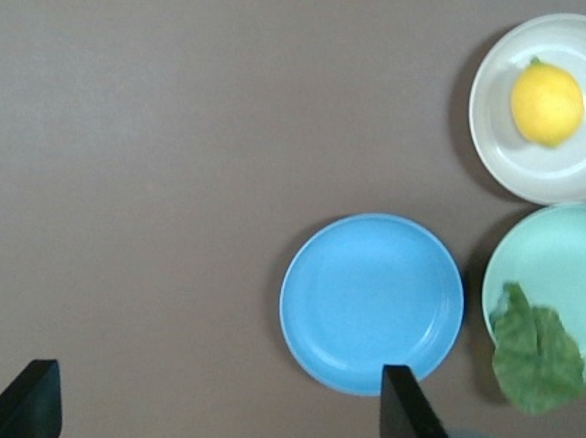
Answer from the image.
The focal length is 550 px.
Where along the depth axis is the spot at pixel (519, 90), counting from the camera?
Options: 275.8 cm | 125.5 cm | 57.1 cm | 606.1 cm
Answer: 57.1 cm
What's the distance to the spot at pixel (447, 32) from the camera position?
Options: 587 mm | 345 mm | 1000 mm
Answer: 587 mm
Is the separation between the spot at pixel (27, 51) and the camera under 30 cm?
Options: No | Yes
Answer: No
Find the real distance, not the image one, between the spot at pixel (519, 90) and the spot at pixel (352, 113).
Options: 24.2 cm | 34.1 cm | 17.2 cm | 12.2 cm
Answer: 17.2 cm
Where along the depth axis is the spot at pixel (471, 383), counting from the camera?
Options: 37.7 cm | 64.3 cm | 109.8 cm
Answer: 64.3 cm
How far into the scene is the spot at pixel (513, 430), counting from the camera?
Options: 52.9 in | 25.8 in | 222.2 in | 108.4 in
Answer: 25.8 in
